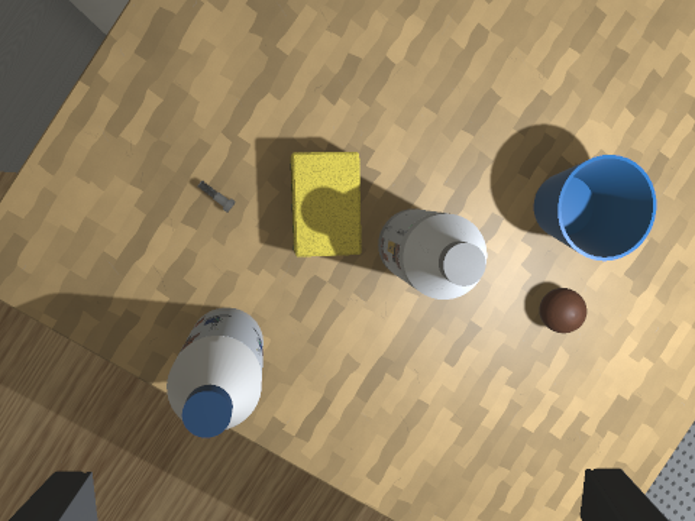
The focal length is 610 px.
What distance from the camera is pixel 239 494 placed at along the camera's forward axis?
1383mm

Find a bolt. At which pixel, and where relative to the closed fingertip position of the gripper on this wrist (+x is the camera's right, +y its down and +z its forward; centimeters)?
(217, 196), offset (-11.1, -9.7, 42.3)

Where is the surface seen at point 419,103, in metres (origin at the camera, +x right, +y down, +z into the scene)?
(0.065, -0.142, 0.553)

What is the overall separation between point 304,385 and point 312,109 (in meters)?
0.252

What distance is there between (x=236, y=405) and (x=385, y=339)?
0.200 meters

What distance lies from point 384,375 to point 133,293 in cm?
23.9

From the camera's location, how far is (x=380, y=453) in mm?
587

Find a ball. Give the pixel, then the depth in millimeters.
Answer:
(562, 310), 551 millimeters

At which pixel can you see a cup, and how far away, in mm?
(598, 207), 574 mm

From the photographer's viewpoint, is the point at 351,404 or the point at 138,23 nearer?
the point at 138,23

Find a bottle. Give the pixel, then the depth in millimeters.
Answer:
(217,372), 408 millimeters

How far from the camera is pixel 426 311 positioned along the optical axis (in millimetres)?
577

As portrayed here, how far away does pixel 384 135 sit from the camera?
552mm

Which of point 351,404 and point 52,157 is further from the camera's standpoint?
point 351,404

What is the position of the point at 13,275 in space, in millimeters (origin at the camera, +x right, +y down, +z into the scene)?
(-283, 13, 527)

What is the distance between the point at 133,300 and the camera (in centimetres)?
54.2

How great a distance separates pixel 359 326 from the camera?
1.871ft

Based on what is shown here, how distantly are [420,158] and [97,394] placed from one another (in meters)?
1.038

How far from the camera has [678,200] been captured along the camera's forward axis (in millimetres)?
596

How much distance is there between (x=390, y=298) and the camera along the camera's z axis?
1.873 feet

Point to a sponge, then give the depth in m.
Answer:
(326, 203), 0.513 m
